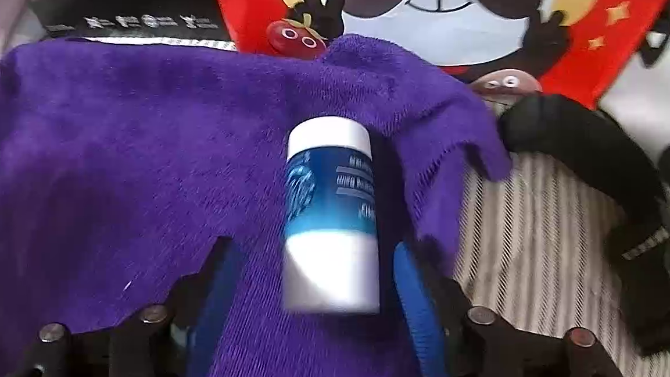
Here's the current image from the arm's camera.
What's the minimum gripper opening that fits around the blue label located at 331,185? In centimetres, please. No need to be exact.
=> 3 centimetres
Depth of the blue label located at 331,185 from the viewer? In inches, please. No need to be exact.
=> 5 inches
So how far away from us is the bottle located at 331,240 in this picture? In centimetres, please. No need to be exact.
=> 12 centimetres
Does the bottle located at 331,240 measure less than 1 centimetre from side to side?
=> No
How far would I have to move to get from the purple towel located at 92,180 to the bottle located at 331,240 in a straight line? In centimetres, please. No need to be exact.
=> 15 centimetres
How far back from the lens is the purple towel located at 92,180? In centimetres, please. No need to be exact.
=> 18 centimetres
